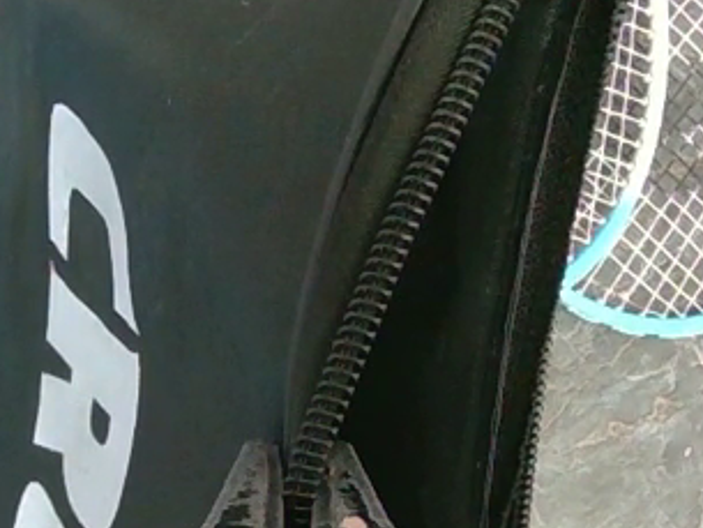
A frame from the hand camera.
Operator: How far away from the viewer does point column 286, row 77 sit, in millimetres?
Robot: 128 mm from the camera.
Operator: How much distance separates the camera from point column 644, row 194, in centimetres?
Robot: Looks like 42.2 cm.
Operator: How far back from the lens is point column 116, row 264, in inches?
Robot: The camera is 6.5 in from point column 116, row 264.
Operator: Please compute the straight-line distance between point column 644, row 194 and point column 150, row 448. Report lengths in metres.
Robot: About 0.313 m.
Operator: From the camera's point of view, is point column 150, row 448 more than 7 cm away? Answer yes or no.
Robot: Yes
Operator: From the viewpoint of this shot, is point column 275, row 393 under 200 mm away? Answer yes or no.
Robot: Yes
